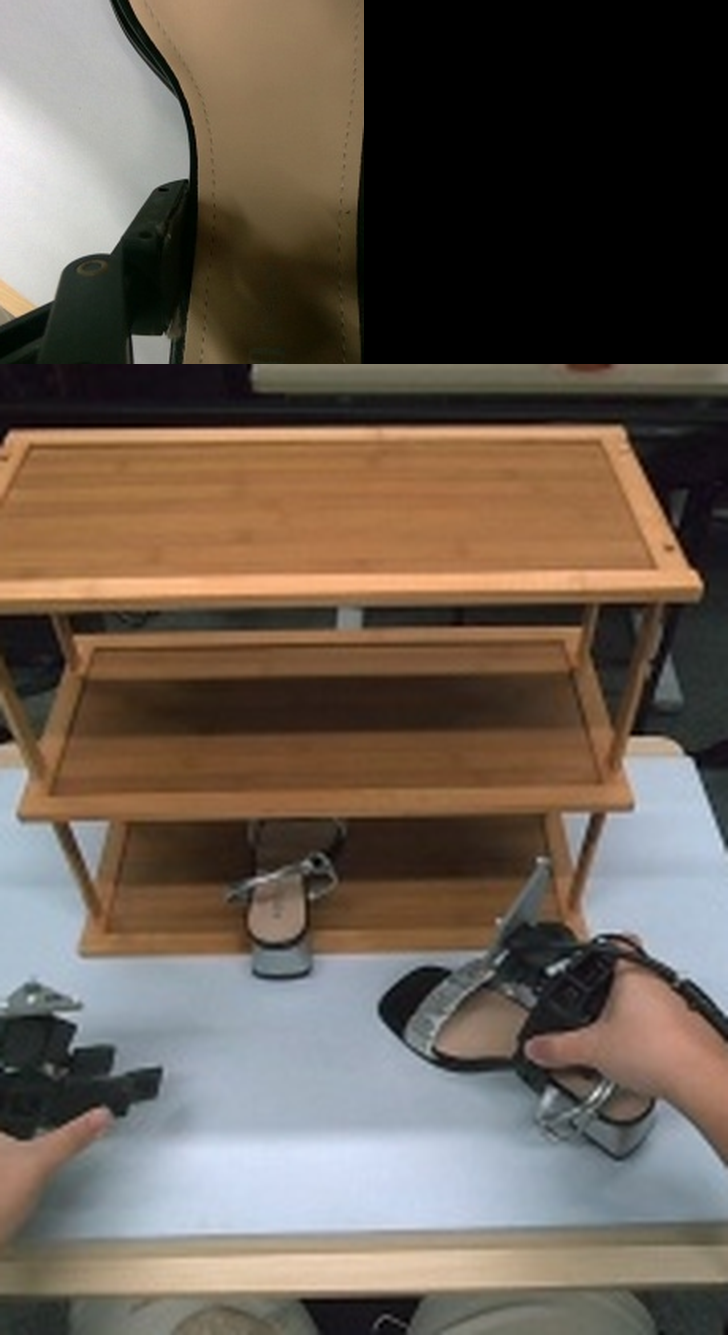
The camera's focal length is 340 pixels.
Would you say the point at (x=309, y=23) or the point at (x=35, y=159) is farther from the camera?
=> The farther one is the point at (x=35, y=159).
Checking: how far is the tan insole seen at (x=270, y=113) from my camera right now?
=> 7.3 centimetres.
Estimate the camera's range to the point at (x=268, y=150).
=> The camera is 7.3 centimetres from the point at (x=268, y=150).
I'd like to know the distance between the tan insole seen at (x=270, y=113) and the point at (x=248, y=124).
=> approx 0.5 centimetres
